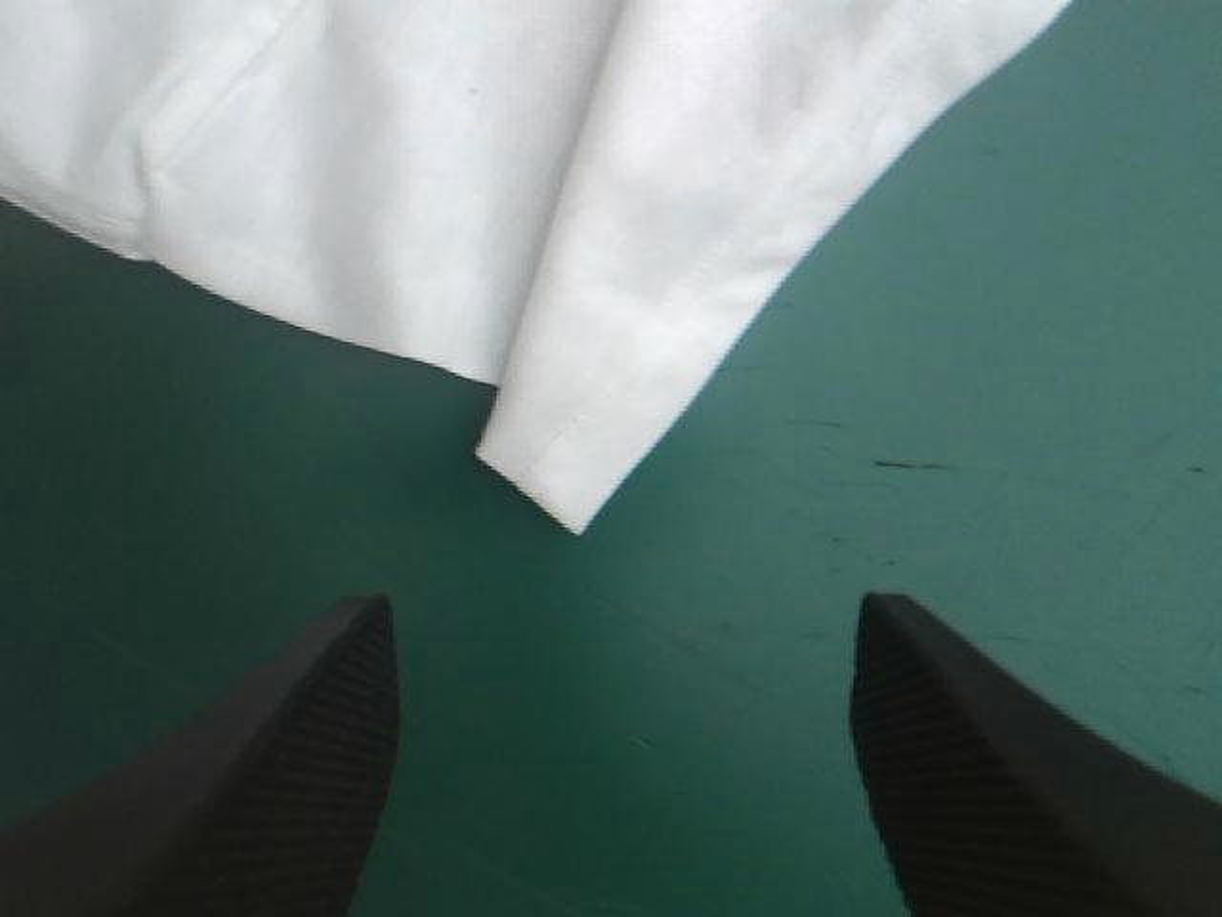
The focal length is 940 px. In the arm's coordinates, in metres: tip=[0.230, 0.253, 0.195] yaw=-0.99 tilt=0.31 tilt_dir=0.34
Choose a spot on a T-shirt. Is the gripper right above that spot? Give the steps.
T-shirt: at (571, 469)
Going straight down, the gripper lands at: (579, 521)
Gap right in the picture: about -0.002 m
Gap up in the picture: about 0.013 m
Picture right, in the arm's axes = (cos(yaw), sin(yaw)) = (cos(-0.99), sin(-0.99)) = (0.549, -0.836)
Picture up, in the arm's axes = (-sin(yaw), cos(yaw)) = (0.836, 0.549)
Move = gap right * picture right + gap up * picture up = -0.002 * (0.549, -0.836) + 0.013 * (0.836, 0.549) = (0.010, 0.009) m
Goal = tip + move = (0.230, 0.253) + (0.010, 0.009) = (0.240, 0.262) m
Length of the move = sqrt(0.010^2 + 0.009^2) = 0.013 m
Lined up (within 0.02 m)? 0.013 < 0.02, so yes
